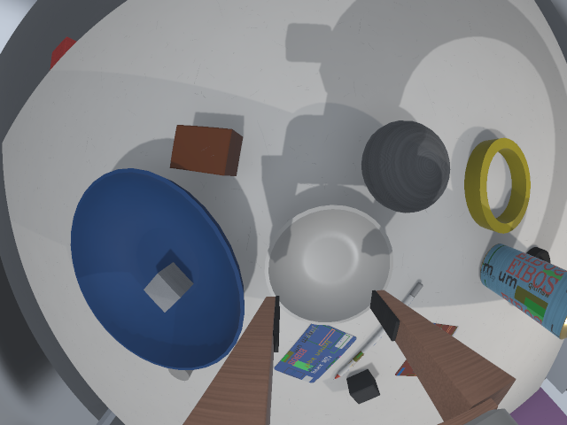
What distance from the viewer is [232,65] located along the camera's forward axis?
0.571 ft

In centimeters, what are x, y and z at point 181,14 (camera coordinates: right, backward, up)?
(-11.1, -16.5, 21.5)

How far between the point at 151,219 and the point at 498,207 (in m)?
0.37

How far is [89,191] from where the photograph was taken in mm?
145

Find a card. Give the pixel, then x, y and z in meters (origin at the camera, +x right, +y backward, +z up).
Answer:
[314, 352], at (0.033, -0.211, -0.149)

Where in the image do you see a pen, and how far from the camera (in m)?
(376,336), 0.199 m

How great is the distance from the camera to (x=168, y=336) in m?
0.19

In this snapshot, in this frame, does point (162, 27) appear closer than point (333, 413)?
Yes

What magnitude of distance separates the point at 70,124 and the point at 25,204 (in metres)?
0.20

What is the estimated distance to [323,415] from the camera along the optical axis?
0.758ft

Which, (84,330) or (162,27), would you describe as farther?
(84,330)

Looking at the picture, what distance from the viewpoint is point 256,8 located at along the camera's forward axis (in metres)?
0.16

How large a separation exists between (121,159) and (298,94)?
0.613 ft

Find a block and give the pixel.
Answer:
(206, 150)

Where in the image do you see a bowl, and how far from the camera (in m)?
[329, 264], 0.191 m

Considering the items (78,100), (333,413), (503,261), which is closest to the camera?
(503,261)

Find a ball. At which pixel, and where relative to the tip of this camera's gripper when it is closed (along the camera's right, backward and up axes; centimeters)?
(406,166), offset (4.3, 2.1, 8.5)

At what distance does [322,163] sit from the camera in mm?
183

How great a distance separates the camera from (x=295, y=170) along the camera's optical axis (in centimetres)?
18.5

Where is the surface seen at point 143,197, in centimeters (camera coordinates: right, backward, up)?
(-12.6, -17.9, 1.3)

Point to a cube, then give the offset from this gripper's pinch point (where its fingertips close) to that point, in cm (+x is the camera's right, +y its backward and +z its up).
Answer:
[168,286], offset (-12.7, -3.4, -0.5)

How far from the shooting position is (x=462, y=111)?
0.17 meters

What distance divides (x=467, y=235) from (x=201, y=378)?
1.169 feet
